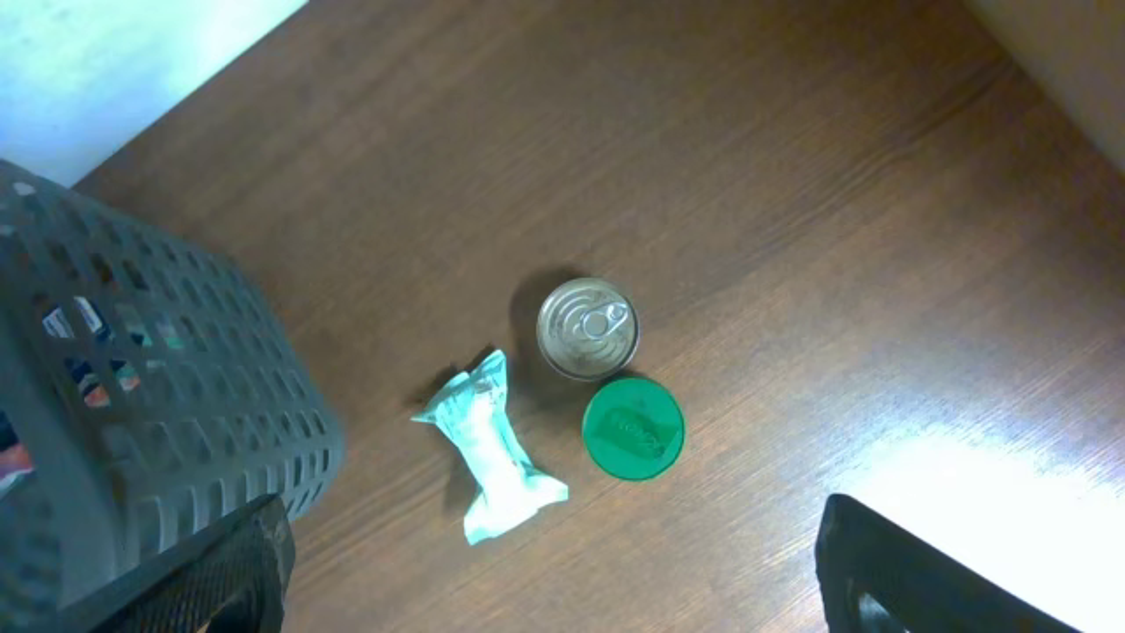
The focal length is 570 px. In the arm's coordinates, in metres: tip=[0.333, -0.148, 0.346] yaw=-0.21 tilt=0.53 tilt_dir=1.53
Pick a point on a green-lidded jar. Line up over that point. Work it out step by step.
Green-lidded jar: at (635, 428)
Spot straight below the gripper: (602, 408)
Error right in the image ~ 0.020 m
Error up in the image ~ -0.013 m
Image right, in the arm's axes = (cos(yaw), sin(yaw)) = (cos(-0.21), sin(-0.21)) = (0.978, -0.208)
Image up, in the arm's axes = (-sin(yaw), cos(yaw)) = (0.208, 0.978)
Move = error right * image right + error up * image up = 0.020 * (0.978, -0.208) + (-0.013) * (0.208, 0.978) = (0.017, -0.017) m
Target = tip + move = (0.333, -0.148) + (0.017, -0.017) = (0.350, -0.165) m
Length of the move = sqrt(0.017**2 + (-0.017)**2) = 0.024 m
Lined up already (within 0.02 m)? 0.024 >= 0.02, so no
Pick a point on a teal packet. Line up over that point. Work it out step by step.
Teal packet: at (466, 414)
Spot straight below the gripper: (602, 408)
Error right in the image ~ -0.101 m
Error up in the image ~ -0.008 m
Image right, in the arm's axes = (cos(yaw), sin(yaw)) = (cos(-0.21), sin(-0.21)) = (0.978, -0.208)
Image up, in the arm's axes = (-sin(yaw), cos(yaw)) = (0.208, 0.978)
Move = error right * image right + error up * image up = -0.101 * (0.978, -0.208) + (-0.008) * (0.208, 0.978) = (-0.100, 0.013) m
Target = tip + move = (0.333, -0.148) + (-0.100, 0.013) = (0.233, -0.135) m
Length of the move = sqrt((-0.100)**2 + 0.013**2) = 0.101 m
Lined up already (within 0.02 m)? 0.101 >= 0.02, so no
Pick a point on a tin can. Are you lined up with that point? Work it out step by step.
Tin can: at (587, 327)
Spot straight below the gripper: (602, 408)
Error right in the image ~ -0.013 m
Error up in the image ~ 0.056 m
Image right, in the arm's axes = (cos(yaw), sin(yaw)) = (cos(-0.21), sin(-0.21)) = (0.978, -0.208)
Image up, in the arm's axes = (-sin(yaw), cos(yaw)) = (0.208, 0.978)
Move = error right * image right + error up * image up = -0.013 * (0.978, -0.208) + 0.056 * (0.208, 0.978) = (-0.001, 0.057) m
Target = tip + move = (0.333, -0.148) + (-0.001, 0.057) = (0.332, -0.091) m
Length of the move = sqrt((-0.001)**2 + 0.057**2) = 0.057 m
Lined up (within 0.02 m)? 0.057 >= 0.02, so no
